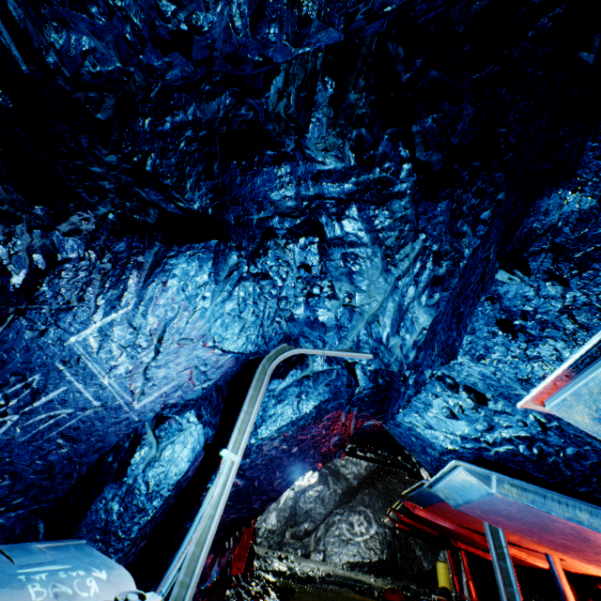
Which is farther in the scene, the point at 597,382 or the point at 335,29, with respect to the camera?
the point at 335,29

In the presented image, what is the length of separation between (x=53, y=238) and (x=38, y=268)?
31cm

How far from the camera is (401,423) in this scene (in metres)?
3.77

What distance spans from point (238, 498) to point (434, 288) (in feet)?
14.3

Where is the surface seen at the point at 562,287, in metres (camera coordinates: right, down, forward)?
(1.33, -0.06, 1.53)

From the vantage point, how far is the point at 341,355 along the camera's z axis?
4.71 meters

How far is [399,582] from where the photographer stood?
14.5 meters

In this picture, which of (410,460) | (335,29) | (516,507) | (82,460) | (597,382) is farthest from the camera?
(410,460)

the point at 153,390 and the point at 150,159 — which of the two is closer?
the point at 150,159

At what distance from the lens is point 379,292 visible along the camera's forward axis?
4035 mm

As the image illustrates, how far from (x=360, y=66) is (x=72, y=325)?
3630mm

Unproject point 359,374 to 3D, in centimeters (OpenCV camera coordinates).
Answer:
(97, 122, 497)

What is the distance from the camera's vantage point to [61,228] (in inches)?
105

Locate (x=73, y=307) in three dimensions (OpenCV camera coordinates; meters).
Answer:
(-2.19, 0.07, 2.90)

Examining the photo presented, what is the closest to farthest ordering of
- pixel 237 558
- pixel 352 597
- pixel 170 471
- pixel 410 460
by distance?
pixel 170 471, pixel 237 558, pixel 410 460, pixel 352 597

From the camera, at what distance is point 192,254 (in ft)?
11.3

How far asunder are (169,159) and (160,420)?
3.18 metres

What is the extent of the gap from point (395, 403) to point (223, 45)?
4154 millimetres

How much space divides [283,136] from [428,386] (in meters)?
3.00

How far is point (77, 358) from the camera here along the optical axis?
3.08 m

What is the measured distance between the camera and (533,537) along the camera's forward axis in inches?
143

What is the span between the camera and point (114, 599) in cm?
244

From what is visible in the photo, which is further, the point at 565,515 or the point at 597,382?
the point at 565,515
